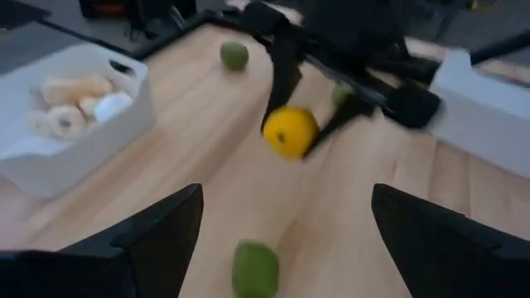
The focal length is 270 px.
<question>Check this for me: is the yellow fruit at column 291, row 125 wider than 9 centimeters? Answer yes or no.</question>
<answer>No</answer>
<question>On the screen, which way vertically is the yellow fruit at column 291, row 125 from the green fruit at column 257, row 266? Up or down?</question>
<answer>Up</answer>
